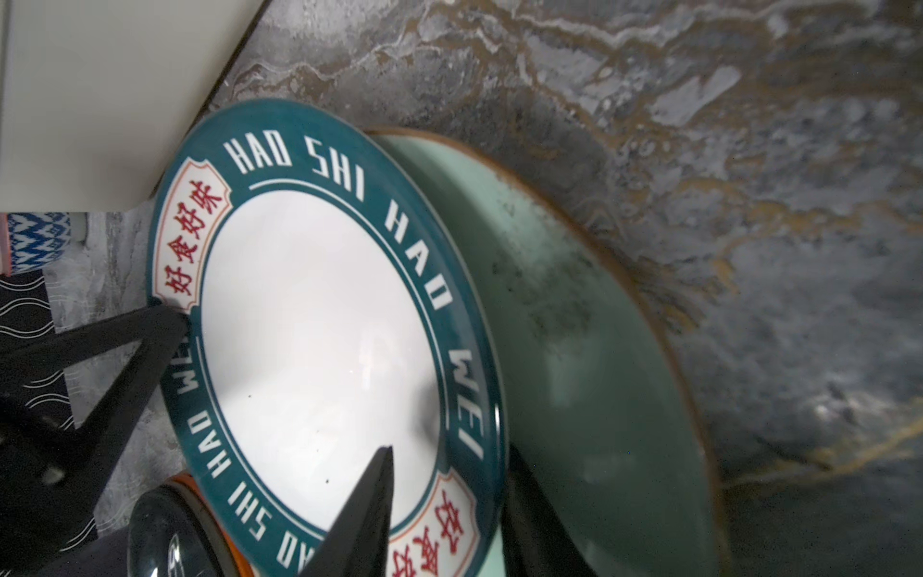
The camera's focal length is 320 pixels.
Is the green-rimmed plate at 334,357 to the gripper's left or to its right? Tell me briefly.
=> The green-rimmed plate at 334,357 lies to the gripper's left.
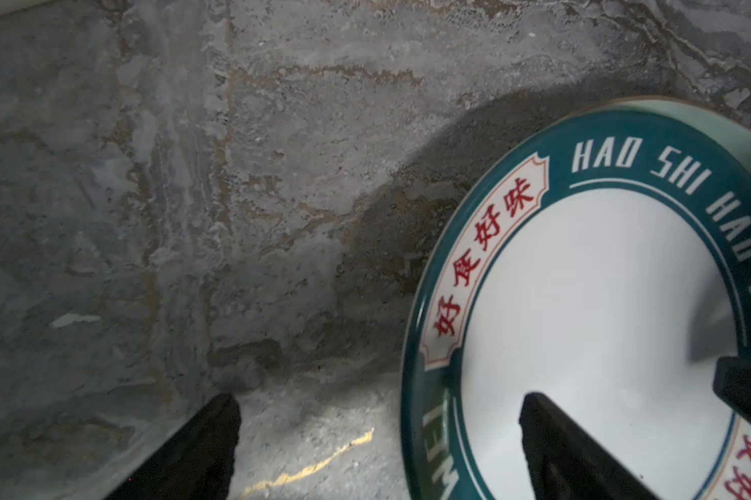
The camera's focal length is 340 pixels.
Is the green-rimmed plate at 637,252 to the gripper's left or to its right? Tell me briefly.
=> The green-rimmed plate at 637,252 lies to the gripper's right.
